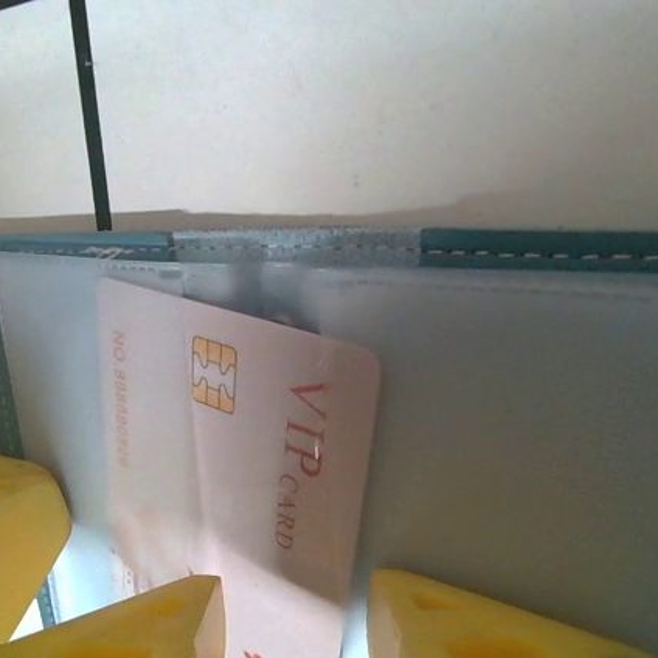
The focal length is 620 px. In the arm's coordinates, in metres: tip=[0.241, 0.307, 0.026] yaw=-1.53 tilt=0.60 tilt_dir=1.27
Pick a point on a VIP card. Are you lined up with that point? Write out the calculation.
VIP card: at (252, 418)
Spot straight below the gripper: (320, 580)
Offset right in the picture ≈ -0.013 m
Offset up in the picture ≈ 0.026 m
Picture right, in the arm's axes = (cos(yaw), sin(yaw)) = (cos(-1.53), sin(-1.53)) = (0.041, -0.999)
Picture up, in the arm's axes = (-sin(yaw), cos(yaw)) = (0.999, 0.041)
Move = offset right * picture right + offset up * picture up = -0.013 * (0.041, -0.999) + 0.026 * (0.999, 0.041) = (0.025, 0.014) m
New position = tip + move = (0.241, 0.307) + (0.025, 0.014) = (0.266, 0.321) m
Distance to move = sqrt(0.025^2 + 0.014^2) = 0.029 m
Lined up (within 0.02 m)? 0.029 >= 0.02, so no
